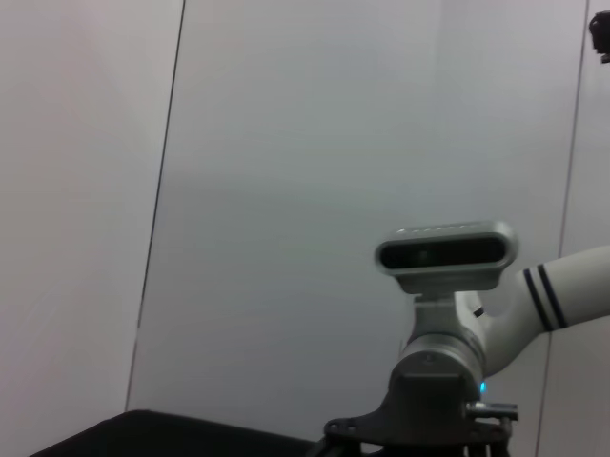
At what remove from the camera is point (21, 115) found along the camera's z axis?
60.5cm

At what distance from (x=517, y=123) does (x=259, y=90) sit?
0.393m

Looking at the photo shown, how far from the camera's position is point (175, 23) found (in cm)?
95.6

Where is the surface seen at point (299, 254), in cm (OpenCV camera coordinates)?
(0.2, 3.6, 88.4)

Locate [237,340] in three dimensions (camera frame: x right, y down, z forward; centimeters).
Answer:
(-9.2, 16.5, 87.7)

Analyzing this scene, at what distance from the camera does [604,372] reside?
79.4 centimetres

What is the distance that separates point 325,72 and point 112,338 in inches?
20.35

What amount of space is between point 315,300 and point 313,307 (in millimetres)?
12

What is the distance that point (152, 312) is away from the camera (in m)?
0.896

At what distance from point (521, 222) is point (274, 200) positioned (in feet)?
1.187

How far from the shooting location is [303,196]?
2.942ft

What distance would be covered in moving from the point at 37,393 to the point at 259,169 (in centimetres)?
44.0

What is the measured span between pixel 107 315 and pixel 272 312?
0.235 meters

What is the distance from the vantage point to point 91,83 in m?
0.728

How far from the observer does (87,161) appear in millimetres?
730

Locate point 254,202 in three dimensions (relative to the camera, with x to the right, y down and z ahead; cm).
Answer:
(-7.0, -4.5, 90.6)

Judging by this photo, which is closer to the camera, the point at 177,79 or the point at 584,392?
the point at 584,392

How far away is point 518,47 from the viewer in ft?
2.774

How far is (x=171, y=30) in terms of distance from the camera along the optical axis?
3.079ft
